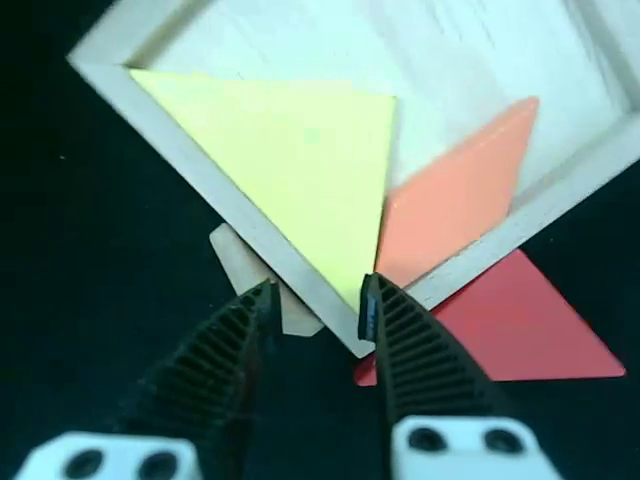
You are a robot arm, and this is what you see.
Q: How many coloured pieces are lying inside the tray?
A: Two
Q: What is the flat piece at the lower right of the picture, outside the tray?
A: A red flat puzzle piece
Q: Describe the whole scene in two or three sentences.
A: A robot gripper with dark ridged fingers reaches toward the corner of a light-coloured tray on a black surface. Inside the tray are a yellow triangle and an orange parallelogram. A red piece and a pale piece lie partly hidden at the tray's outer edges.
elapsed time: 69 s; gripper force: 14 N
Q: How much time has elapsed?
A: The elapsed time is 69 s.
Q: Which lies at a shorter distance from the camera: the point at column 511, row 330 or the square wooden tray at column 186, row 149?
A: The square wooden tray
